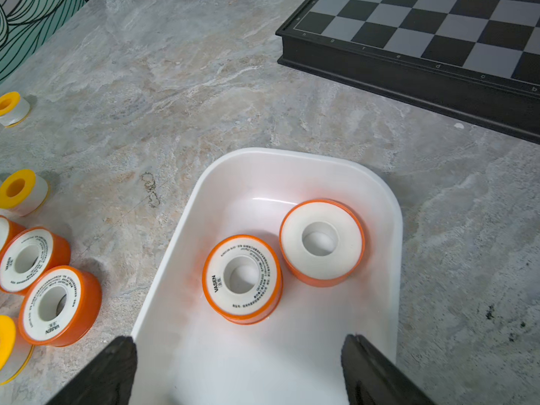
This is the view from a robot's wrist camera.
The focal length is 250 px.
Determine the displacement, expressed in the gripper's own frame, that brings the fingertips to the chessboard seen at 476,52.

0.250 m right, then 0.105 m up, then 0.241 m forward.

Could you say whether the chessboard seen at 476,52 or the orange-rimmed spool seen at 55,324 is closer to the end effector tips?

The orange-rimmed spool.

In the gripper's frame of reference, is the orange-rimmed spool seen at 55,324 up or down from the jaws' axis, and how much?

0.113 m down.

